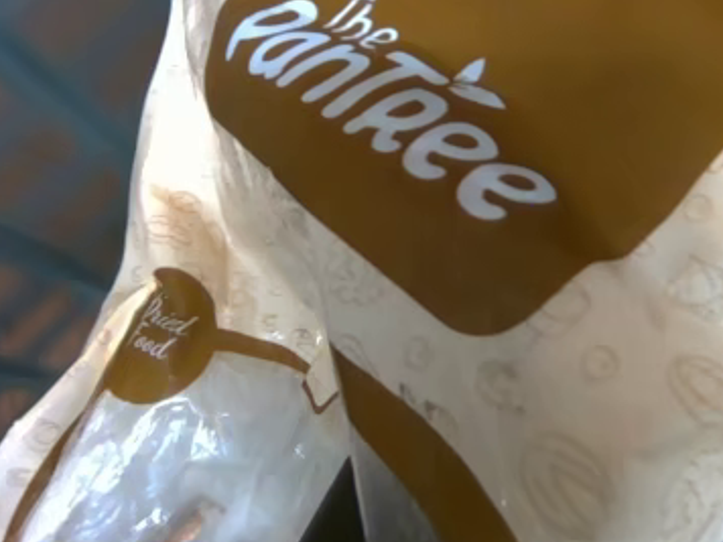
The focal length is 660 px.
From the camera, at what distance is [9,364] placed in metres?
0.212

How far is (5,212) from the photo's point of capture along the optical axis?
174 millimetres

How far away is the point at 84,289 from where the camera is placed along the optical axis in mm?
213

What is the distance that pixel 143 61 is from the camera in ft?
0.565

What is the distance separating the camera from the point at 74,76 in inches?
6.37

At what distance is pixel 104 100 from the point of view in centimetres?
17.3

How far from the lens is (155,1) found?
163mm

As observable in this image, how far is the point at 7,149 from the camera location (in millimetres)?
163
